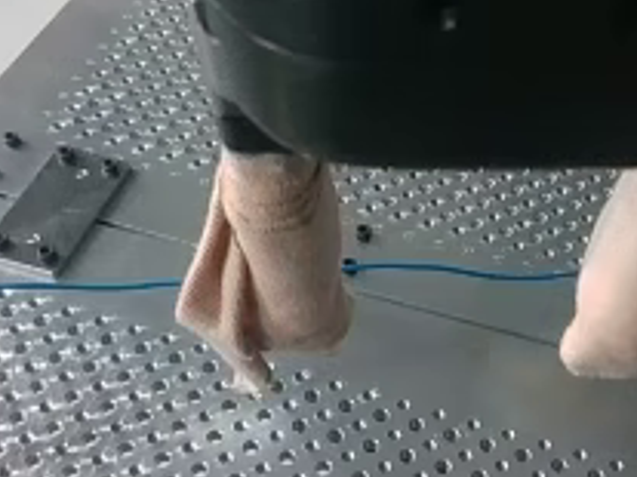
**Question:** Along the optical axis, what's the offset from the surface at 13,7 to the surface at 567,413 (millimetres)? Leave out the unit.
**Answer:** -1439

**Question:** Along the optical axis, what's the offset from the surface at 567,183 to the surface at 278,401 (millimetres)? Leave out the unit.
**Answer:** -126

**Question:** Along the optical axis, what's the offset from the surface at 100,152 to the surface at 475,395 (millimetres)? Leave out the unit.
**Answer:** -125

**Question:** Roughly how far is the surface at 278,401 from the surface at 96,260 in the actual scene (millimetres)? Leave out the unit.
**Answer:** 148

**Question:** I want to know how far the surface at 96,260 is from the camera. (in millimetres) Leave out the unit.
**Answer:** 575

